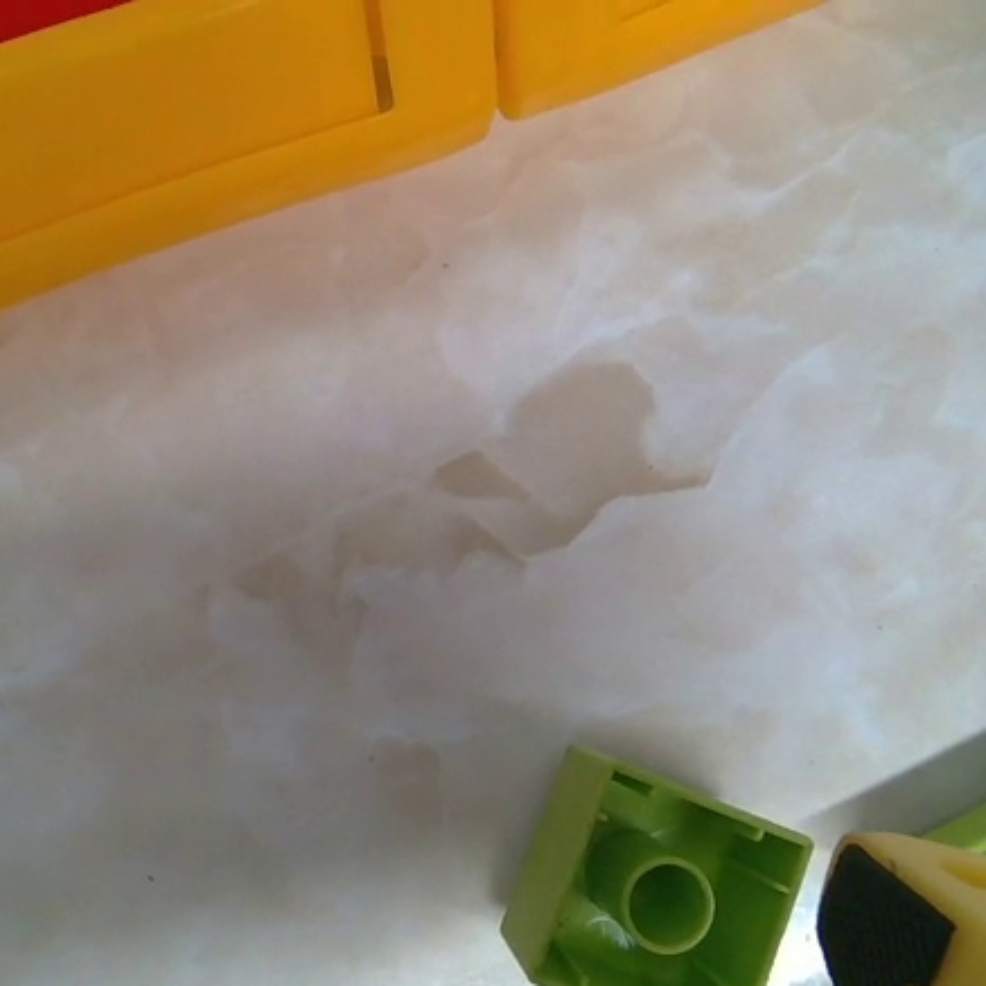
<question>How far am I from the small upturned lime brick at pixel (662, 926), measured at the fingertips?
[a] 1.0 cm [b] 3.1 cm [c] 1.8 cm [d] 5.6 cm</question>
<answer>[d] 5.6 cm</answer>
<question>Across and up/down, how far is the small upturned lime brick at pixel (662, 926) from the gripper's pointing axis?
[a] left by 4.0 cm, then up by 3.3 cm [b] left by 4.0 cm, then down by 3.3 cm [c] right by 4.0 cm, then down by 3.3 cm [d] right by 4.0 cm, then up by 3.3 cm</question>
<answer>[c] right by 4.0 cm, then down by 3.3 cm</answer>
